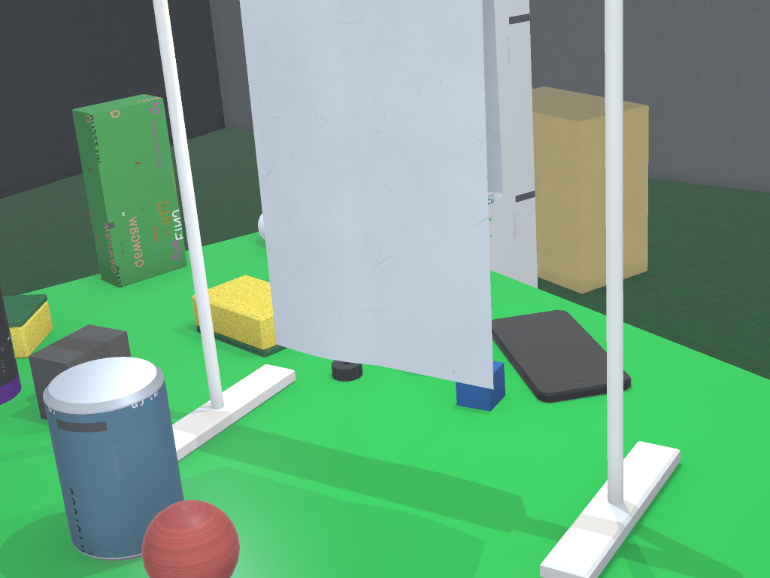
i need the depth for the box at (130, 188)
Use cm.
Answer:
approx. 116.9 cm
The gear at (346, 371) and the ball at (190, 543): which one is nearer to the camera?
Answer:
the ball
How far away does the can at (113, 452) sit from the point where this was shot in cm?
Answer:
approx. 68.9 cm
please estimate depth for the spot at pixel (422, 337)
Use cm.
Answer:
approx. 73.8 cm
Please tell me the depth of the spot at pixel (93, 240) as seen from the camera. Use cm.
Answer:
approx. 405.8 cm
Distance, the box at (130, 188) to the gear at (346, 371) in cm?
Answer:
approx. 36.7 cm
